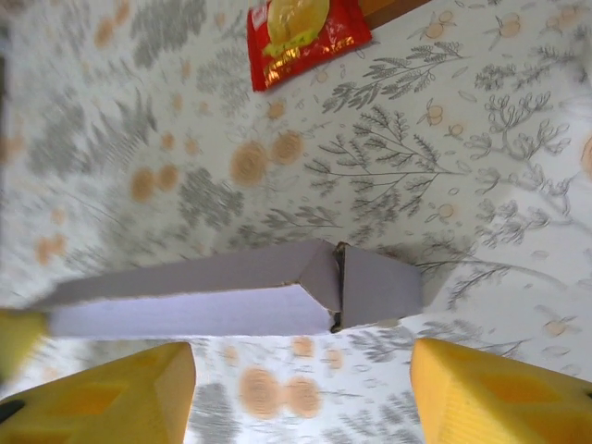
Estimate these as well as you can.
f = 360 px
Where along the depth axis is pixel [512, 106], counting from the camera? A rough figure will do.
The depth is 22 cm.
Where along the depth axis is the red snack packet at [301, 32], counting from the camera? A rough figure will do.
The depth is 29 cm.
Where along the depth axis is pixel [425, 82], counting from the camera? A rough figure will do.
The depth is 25 cm.
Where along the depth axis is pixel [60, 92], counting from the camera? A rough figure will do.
The depth is 52 cm.
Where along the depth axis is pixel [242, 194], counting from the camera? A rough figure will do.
The depth is 33 cm.
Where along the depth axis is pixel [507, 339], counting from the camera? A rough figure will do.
The depth is 21 cm.
